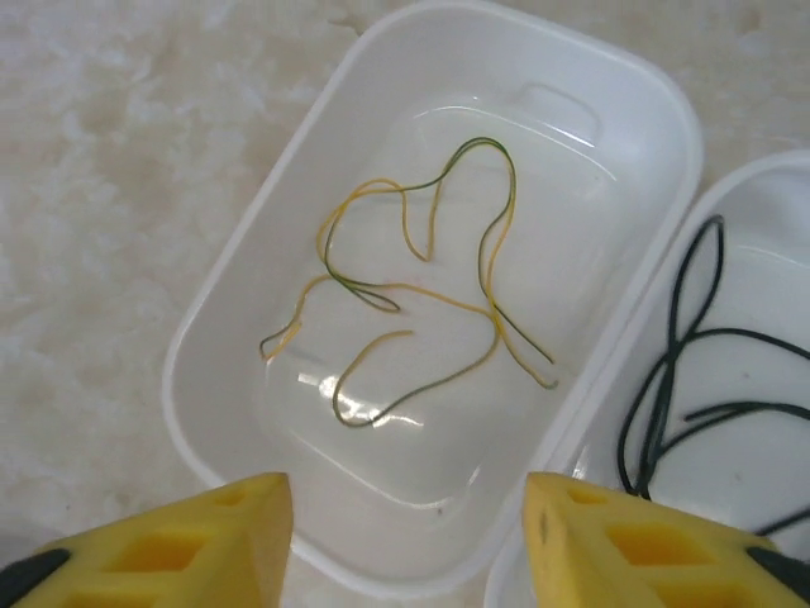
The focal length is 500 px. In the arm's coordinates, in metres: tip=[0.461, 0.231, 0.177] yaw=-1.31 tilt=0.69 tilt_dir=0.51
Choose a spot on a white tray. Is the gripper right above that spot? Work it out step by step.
White tray: at (409, 503)
Where the gripper would land: (471, 448)
Gap right in the picture ≈ -0.032 m
Gap up in the picture ≈ -0.028 m
Picture right, in the arm's axes = (cos(yaw), sin(yaw)) = (cos(-1.31), sin(-1.31)) = (0.258, -0.966)
Picture up, in the arm's axes = (-sin(yaw), cos(yaw)) = (0.966, 0.258)
Move = gap right · picture right + gap up · picture up = -0.032 · (0.258, -0.966) + (-0.028) · (0.966, 0.258) = (-0.035, 0.024) m
Goal = tip + move = (0.461, 0.231) + (-0.035, 0.024) = (0.426, 0.255) m
Length of the move = √((-0.035)² + 0.024²) = 0.042 m
Lined up (within 0.02 m)? 0.042 ≥ 0.02, so no
